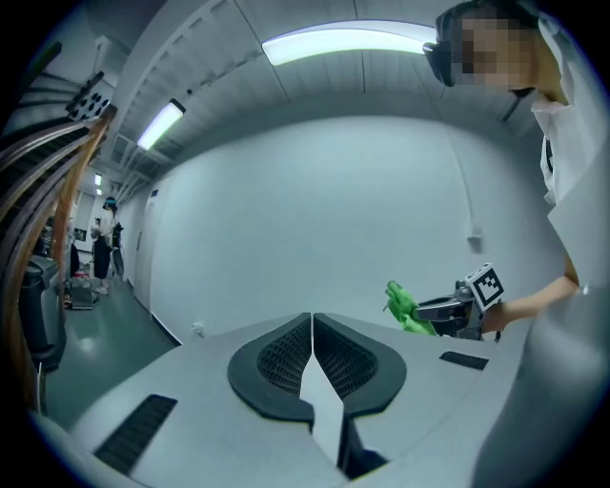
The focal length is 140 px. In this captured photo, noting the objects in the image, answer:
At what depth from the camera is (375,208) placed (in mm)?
706

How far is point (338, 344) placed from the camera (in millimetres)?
75

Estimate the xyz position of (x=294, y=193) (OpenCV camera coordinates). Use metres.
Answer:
(-0.078, -0.311, 0.857)

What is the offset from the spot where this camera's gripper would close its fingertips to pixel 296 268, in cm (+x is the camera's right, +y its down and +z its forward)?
(-6.7, 8.3, 66.7)

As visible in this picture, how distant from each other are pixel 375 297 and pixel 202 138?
8.353ft

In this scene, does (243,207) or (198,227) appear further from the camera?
(198,227)

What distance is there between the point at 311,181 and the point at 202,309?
1255 millimetres

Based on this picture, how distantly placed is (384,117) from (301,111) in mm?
683

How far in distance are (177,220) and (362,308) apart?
6.066 ft

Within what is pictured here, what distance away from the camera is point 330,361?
0.081 m

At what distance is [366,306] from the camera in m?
0.645

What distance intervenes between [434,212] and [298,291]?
33.20 inches

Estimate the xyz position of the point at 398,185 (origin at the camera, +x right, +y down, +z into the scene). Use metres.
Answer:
(0.500, -0.319, 0.682)

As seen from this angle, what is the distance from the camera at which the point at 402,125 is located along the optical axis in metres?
0.715

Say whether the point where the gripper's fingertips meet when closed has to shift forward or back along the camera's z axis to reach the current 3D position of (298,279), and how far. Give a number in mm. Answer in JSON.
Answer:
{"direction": "forward", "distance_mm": 654}

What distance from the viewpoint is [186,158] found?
1.459 metres

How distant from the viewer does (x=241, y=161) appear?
106.0cm

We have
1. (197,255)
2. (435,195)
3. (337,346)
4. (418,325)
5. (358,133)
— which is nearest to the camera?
(337,346)

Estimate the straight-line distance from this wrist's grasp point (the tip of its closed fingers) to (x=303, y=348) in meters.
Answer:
0.032

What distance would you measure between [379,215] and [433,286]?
1.477 feet

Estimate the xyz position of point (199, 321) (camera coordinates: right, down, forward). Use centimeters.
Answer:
(-89.0, 64.8, 93.8)

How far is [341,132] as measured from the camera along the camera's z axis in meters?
0.837

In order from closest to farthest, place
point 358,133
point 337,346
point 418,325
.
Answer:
1. point 337,346
2. point 418,325
3. point 358,133

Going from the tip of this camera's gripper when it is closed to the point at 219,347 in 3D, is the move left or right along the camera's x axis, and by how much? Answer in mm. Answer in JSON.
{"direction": "left", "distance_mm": 51}

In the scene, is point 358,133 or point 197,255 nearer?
point 358,133

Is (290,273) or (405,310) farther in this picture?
(290,273)

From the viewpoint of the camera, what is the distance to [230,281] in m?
0.894
